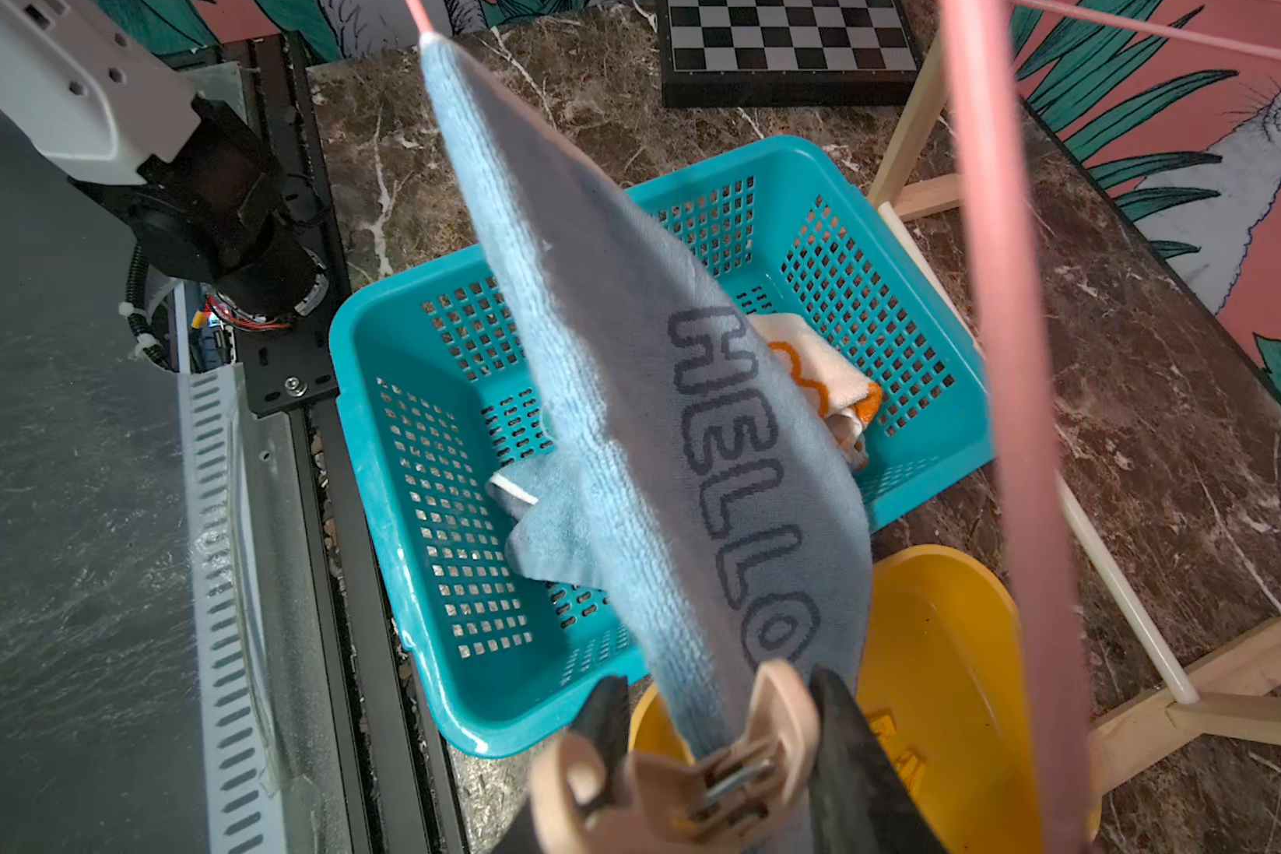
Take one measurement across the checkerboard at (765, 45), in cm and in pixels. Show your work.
Actual size ≈ 26.9 cm
Opposite edges: (662, 47), (915, 44)
Size in pixels = sqrt((915 - 662)^2 + (47 - 44)^2) = 253 px
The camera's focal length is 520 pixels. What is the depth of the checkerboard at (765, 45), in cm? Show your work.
Depth = focal length * actual size / size in pixels = 520 * 26.9 / 253 = 55.3 cm
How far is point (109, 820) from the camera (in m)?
0.292
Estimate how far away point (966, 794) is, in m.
0.314
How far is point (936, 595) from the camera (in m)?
0.323
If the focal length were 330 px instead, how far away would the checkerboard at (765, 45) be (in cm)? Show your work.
Depth = focal length * actual size / size in pixels = 330 * 26.9 / 253 = 35.1 cm
